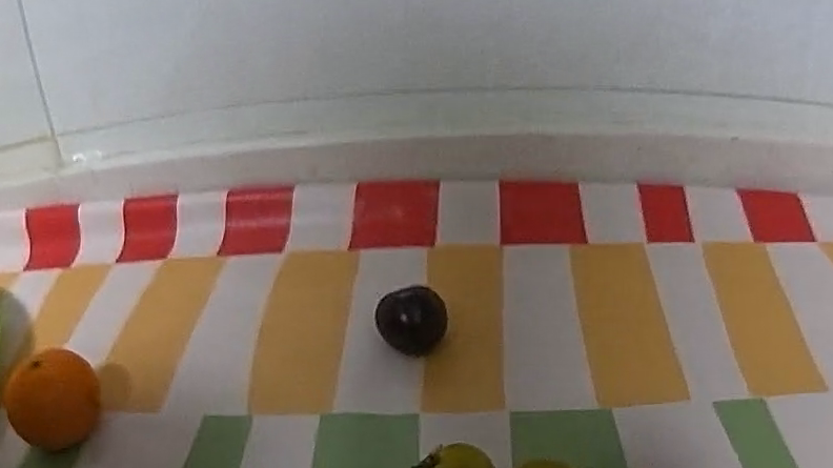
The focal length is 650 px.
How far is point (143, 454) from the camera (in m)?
0.219
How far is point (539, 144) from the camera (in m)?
0.327
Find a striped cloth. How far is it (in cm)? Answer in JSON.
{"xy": [831, 411], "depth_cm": 23.1}
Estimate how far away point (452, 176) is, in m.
0.333
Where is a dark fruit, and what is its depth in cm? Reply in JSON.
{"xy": [410, 317], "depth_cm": 24.9}
